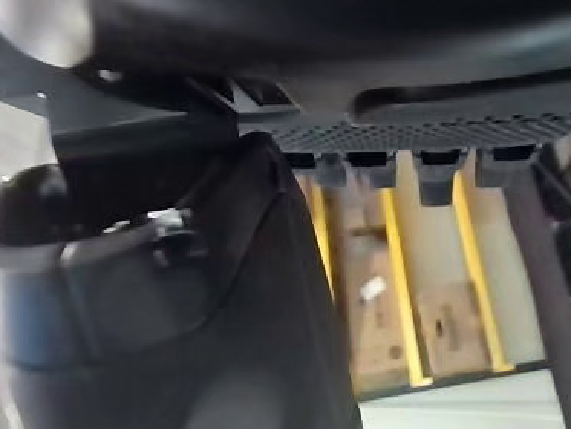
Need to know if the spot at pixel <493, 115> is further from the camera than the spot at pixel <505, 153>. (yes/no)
No

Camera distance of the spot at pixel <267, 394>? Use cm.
6.3 cm

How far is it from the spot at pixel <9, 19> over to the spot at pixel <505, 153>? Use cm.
9.9 cm

